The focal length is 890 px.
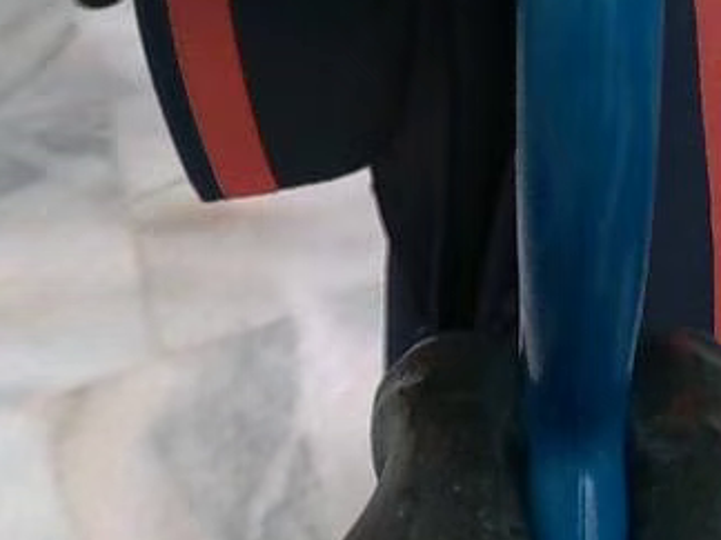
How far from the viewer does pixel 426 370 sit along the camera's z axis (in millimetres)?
82

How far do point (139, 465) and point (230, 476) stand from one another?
0.09 m

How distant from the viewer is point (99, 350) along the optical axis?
941 millimetres

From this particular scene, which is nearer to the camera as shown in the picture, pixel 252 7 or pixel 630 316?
pixel 630 316

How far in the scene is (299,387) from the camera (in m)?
0.89

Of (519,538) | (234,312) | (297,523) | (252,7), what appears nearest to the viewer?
(519,538)

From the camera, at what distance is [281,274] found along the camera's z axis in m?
0.96

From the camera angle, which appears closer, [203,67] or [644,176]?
[644,176]

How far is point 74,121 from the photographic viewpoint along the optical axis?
1.10 metres

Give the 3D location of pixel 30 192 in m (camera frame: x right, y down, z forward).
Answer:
(-0.362, -0.083, 1.052)

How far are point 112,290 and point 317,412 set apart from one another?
0.865ft

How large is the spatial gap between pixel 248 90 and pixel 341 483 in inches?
27.30

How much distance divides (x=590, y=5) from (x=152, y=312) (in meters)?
0.92

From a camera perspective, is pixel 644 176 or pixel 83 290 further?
pixel 83 290

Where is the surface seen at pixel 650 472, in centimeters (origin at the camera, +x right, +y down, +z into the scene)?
(2.3, 1.6, 6.7)

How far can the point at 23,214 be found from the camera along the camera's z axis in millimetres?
1037

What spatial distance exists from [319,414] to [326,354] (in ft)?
0.21

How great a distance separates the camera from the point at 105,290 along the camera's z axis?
0.97 metres

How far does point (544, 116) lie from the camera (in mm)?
66

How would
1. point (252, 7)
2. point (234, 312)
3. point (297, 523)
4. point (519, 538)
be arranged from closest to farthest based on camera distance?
point (519, 538)
point (252, 7)
point (297, 523)
point (234, 312)

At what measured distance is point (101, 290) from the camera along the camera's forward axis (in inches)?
38.43

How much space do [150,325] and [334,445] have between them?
23.7 cm

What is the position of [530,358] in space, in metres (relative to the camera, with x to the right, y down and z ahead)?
(0.014, 0.007, 0.071)
